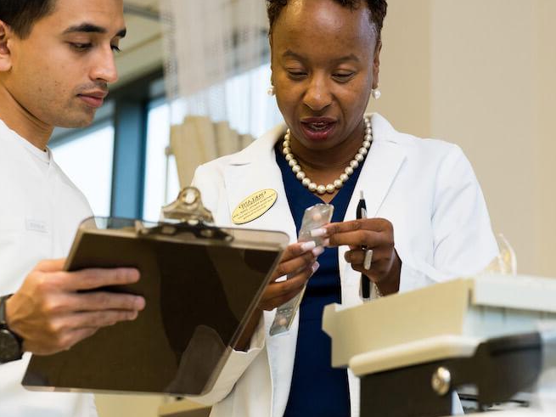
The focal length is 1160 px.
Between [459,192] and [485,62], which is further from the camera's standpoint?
[485,62]

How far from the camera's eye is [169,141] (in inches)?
155

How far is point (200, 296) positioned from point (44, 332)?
0.19 m

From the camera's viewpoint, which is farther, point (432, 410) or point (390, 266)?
point (390, 266)

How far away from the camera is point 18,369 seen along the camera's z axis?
4.64 ft

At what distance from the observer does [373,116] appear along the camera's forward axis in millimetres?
1983

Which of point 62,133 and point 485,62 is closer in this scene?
point 485,62

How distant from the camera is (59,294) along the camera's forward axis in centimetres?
119

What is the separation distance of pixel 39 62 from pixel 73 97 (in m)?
0.06

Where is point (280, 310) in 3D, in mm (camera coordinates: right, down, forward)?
(4, 144, 1646)

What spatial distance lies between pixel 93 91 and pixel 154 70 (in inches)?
169

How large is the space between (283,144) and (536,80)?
2.59 metres

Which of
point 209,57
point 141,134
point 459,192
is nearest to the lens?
point 459,192

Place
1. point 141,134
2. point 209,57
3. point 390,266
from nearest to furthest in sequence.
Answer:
point 390,266 → point 209,57 → point 141,134

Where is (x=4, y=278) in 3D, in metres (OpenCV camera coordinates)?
(-0.33, 0.09, 1.42)

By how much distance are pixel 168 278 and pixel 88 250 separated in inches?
4.5

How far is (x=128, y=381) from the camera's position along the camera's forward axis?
1381mm

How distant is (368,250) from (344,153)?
0.39m

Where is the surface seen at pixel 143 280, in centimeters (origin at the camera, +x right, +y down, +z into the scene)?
(-14, 8, 124)

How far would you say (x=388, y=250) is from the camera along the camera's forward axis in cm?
154

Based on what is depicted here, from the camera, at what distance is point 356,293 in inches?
68.1

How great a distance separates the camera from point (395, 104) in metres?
4.20

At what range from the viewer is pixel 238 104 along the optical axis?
4028 mm
